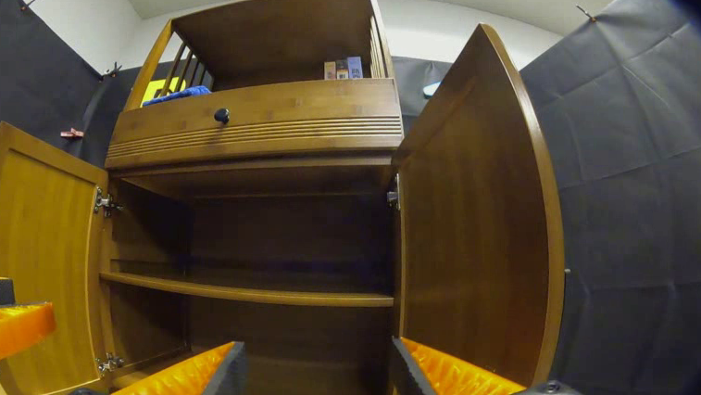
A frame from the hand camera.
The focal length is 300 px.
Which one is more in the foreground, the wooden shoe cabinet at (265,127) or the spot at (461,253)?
The spot at (461,253).

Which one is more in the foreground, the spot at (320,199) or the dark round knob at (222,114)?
The dark round knob at (222,114).

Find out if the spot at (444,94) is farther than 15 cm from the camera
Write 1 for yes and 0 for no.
1

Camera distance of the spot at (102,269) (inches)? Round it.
15 in.

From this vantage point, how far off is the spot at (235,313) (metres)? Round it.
0.68 m.

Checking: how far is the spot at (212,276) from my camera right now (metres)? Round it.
0.66 m.

